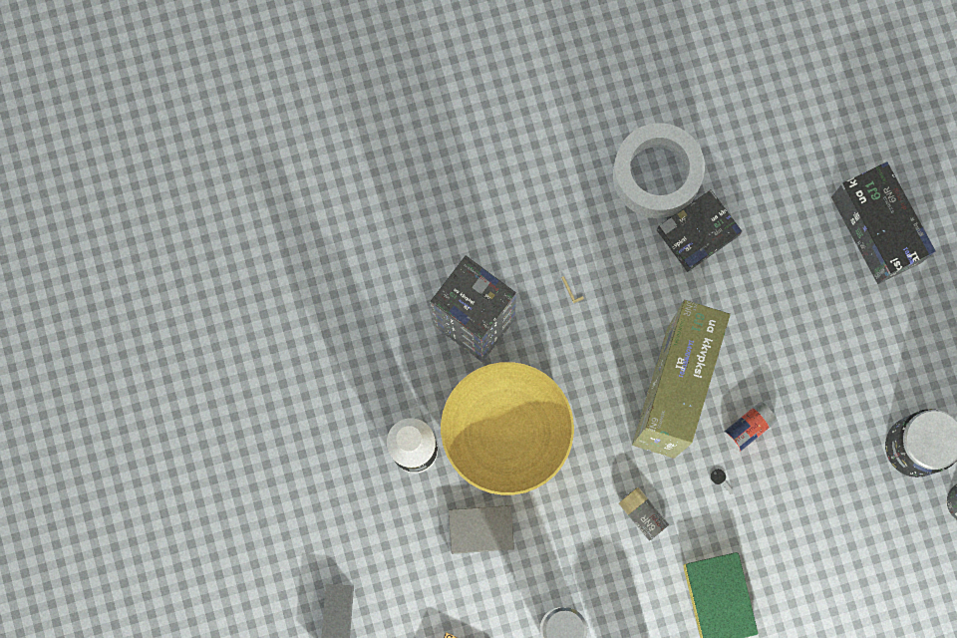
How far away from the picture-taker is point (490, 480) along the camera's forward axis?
7.329 feet

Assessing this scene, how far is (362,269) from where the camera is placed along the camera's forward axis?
2304mm

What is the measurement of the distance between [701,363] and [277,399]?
0.559m

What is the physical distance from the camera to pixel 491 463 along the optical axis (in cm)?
225.6

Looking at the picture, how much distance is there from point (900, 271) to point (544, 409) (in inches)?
19.09

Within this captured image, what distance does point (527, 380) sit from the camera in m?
2.249

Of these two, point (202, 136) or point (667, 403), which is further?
point (202, 136)

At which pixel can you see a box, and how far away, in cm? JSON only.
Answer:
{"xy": [480, 529], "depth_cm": 222.8}

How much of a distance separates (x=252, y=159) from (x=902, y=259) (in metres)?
0.841

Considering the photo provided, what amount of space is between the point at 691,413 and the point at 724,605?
286 mm

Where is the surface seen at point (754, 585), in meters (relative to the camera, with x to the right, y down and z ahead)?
(0.345, 0.334, 2.233)

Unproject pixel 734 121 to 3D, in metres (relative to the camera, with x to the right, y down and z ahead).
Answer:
(0.334, -0.258, 2.330)

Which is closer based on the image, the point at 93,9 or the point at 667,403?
the point at 667,403

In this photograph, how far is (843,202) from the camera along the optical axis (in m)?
2.268

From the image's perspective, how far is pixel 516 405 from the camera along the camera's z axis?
2268 mm

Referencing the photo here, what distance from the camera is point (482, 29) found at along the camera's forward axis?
92.66 inches

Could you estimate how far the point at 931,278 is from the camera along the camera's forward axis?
2293 millimetres

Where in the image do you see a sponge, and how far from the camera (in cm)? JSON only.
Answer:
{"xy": [720, 597], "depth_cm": 219.3}
